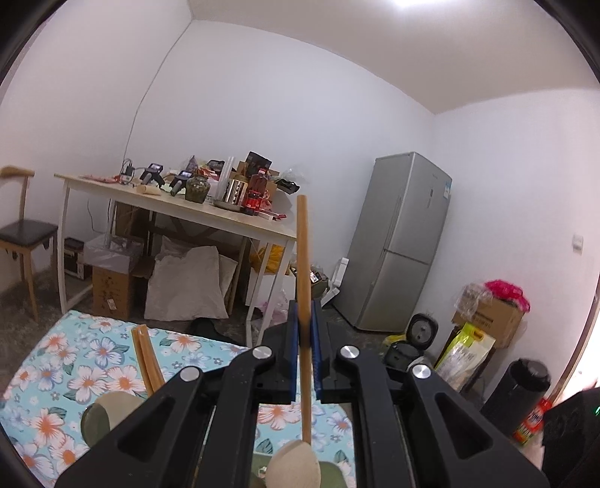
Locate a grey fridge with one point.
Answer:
(405,240)

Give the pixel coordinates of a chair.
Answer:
[22, 233]

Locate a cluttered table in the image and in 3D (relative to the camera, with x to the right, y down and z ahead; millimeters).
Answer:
(209, 218), at (-321, -124, 771)

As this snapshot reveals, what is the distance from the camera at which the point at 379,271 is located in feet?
5.79

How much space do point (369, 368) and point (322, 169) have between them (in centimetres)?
219.4

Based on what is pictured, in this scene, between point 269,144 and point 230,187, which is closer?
point 230,187

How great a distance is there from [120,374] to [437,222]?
7.325ft

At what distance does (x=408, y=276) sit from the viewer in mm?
1846

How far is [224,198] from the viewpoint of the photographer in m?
1.17

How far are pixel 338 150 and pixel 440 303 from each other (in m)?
1.74

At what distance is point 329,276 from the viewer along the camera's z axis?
2.29 m

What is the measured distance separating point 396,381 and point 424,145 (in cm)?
300.6

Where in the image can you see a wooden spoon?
(304, 270)

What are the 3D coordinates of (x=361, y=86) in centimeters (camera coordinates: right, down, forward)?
(68.1, -184.8, 200.3)

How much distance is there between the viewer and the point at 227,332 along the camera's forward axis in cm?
130.4

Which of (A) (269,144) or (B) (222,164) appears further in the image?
(A) (269,144)

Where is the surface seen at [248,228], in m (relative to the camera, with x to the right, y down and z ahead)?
(-0.185, -0.089, 0.810)

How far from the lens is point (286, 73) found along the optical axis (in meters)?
1.80

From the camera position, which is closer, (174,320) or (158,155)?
(174,320)

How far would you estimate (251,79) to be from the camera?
5.718ft

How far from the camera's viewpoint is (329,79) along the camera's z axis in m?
1.92
